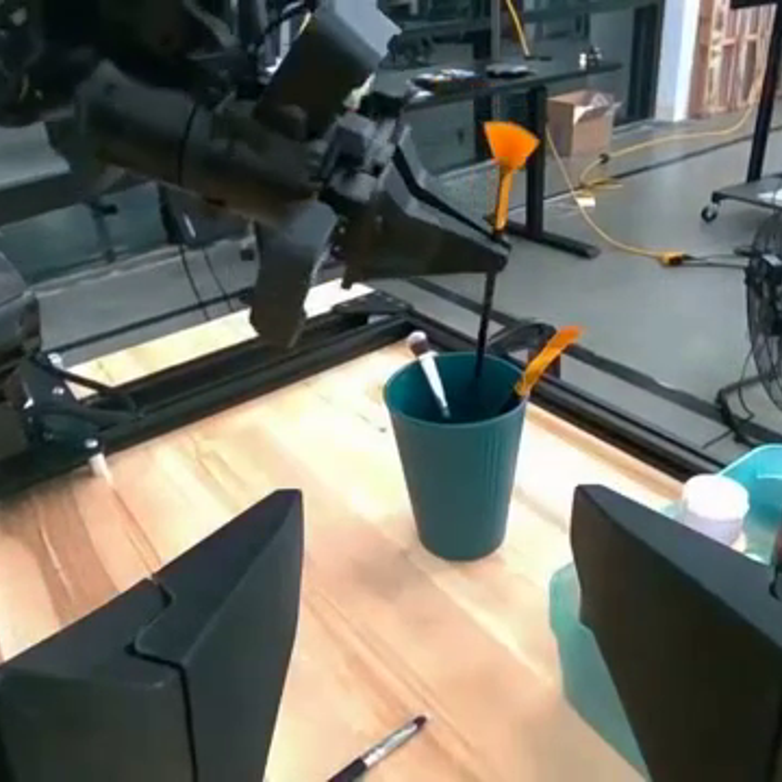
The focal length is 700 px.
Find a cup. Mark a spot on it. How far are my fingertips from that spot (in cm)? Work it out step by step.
Where the fingertips would meet: at (451, 511), depth: about 10.9 cm
Cup: at (459, 461), depth: about 38.0 cm
Ahead = object depth - fingertip depth = 38.0 - 10.9 = 27.1 cm
Right of the fingertips: about 3.1 cm
Down from the fingertips: about 1.9 cm
Total distance = sqrt(ahead^2 + right^2 + down^2) = sqrt(27.1^2 + 3.1^2 + 1.9^2) = 27.3 cm
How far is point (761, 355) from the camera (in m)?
1.914
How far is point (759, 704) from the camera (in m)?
0.063
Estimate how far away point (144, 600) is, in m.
0.068
